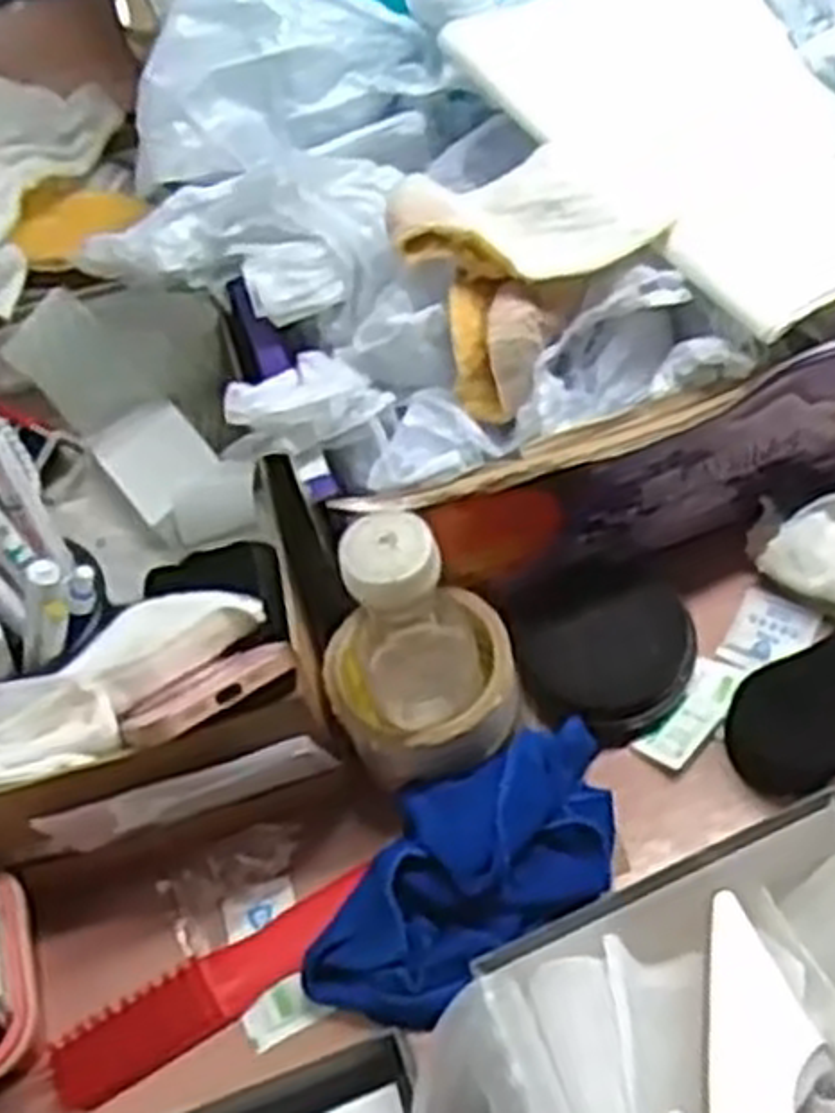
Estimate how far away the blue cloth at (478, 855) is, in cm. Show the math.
Edge pixels: (302, 982), (598, 748)
Physical span: about 18.1 cm
Span in pixels = sqrt((598 - 302)^2 + (982 - 748)^2) = 377 px
Focal length: about 1290 px
Depth = focal length * physical span / span in pixels = 1290 * 18.1 / 377 = 61.9 cm
